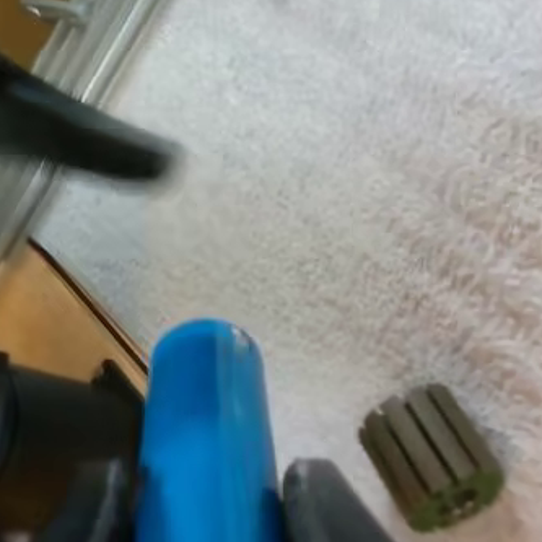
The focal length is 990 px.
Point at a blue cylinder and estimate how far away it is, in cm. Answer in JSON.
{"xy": [207, 524], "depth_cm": 9.7}
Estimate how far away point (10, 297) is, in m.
0.640
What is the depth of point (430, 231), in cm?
42.6
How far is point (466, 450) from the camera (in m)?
0.359
